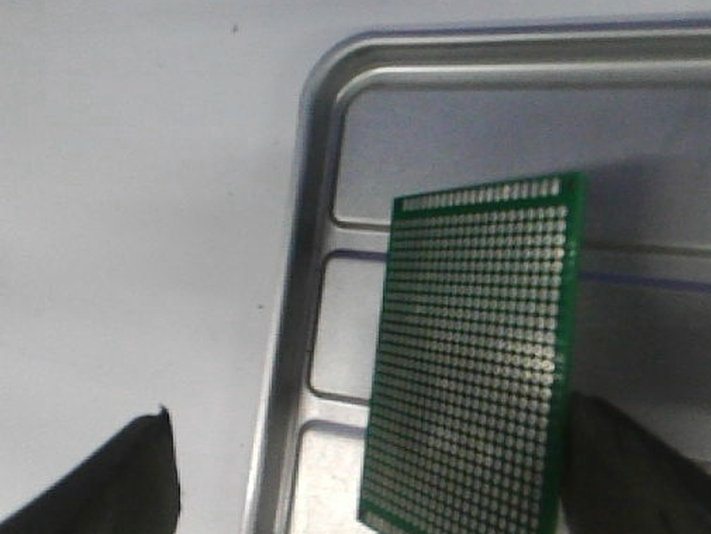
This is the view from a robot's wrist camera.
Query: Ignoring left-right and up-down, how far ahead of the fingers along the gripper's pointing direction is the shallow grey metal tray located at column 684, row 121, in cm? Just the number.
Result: 6.0
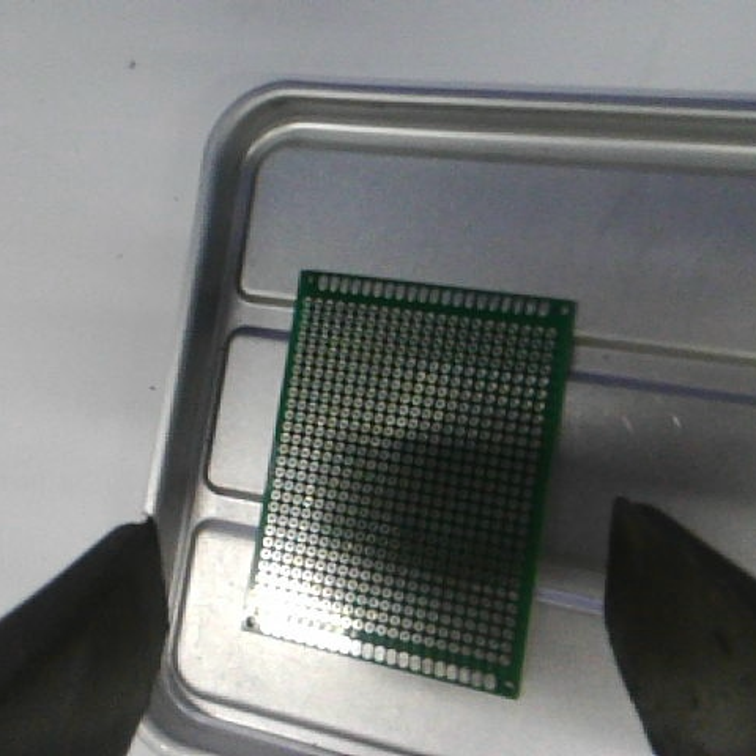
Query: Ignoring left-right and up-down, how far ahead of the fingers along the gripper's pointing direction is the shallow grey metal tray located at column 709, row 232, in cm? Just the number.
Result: 5.8
